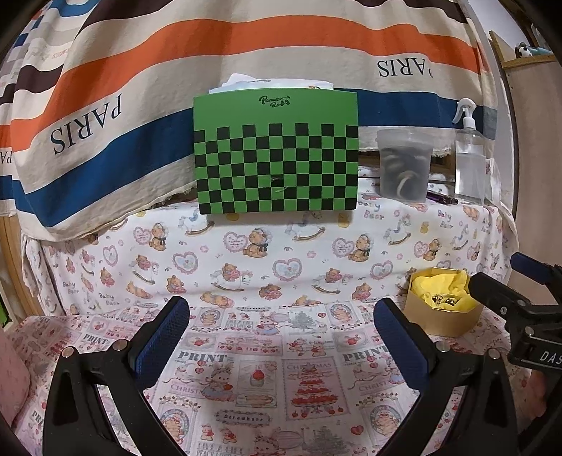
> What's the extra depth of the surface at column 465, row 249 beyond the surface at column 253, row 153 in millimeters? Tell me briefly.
I'd say 64 mm.
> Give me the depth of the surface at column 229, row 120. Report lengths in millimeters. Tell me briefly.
Estimated at 198 mm.
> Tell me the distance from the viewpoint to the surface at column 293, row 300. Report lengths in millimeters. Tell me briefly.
Its depth is about 293 mm.
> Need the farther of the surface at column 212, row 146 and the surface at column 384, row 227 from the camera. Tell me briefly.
The surface at column 384, row 227 is the more distant one.
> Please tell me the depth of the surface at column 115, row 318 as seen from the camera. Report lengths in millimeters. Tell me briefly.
236 mm, roughly.
